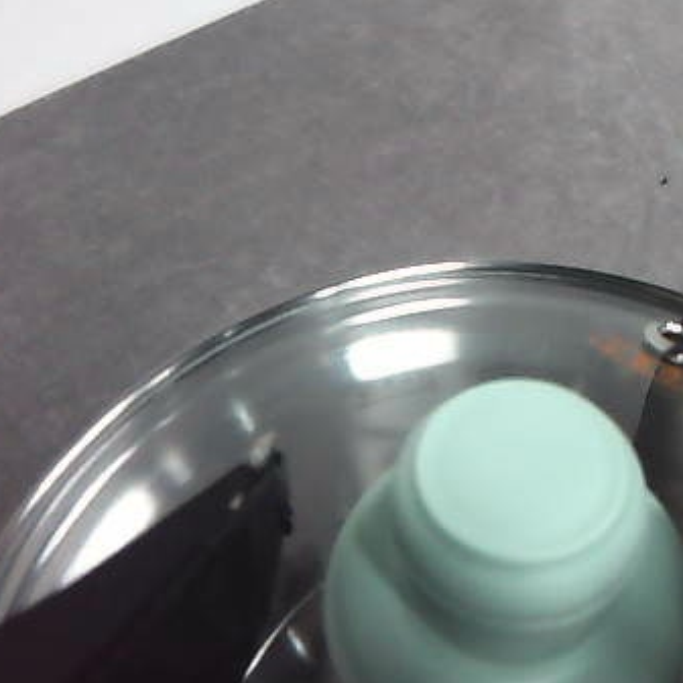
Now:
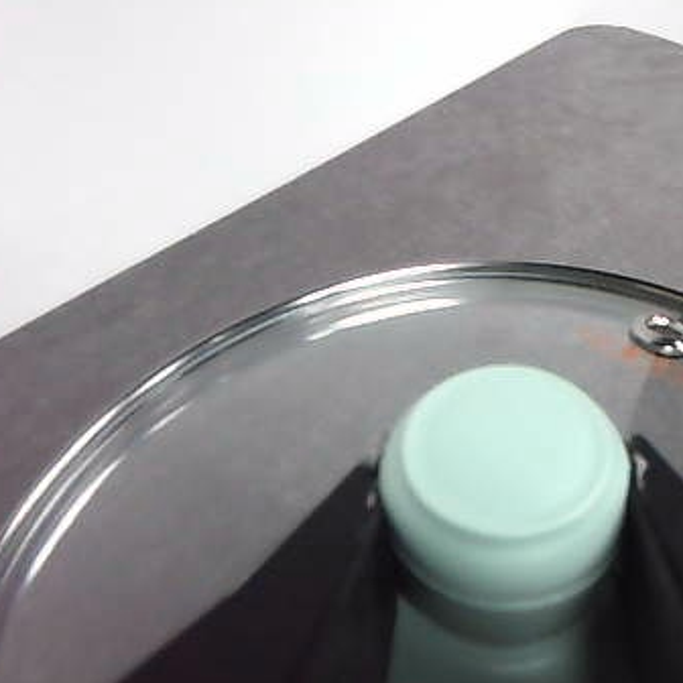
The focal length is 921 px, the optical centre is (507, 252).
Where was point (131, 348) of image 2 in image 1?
[49, 181]
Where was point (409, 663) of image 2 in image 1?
moved
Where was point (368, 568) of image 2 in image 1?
on the gripper
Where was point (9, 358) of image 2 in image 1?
out of view
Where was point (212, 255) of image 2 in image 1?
[155, 81]
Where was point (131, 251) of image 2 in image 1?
[54, 71]
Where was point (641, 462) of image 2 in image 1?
on the gripper
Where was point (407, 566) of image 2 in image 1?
on the gripper
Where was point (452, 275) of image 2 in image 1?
moved
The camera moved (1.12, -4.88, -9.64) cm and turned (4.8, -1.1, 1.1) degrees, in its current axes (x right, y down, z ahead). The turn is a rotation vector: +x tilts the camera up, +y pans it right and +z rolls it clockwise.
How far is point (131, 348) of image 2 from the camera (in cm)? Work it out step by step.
In image 1: (49, 181)
Lens distortion: small
Without the rotation = (49, 181) rotated by (-4.8, 1.1, -1.1) degrees = (71, 267)
Parallax in y = 267 - 348 = -81 px
Pixels from centre = 267 - 252 = 15 px
Depth = (focal length * move down - pixels from centre * move ahead) / parallax = (921 * (-4.88) - 15 * (-9.64)) / (-81) = (-4494.48 - (-144.6)) / (-81) = -4349.88 / (-81) = 53.7 cm
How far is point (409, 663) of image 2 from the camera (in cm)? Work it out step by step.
In image 1: it moved, so can't triangulate
Depth ≈ 10.4 cm
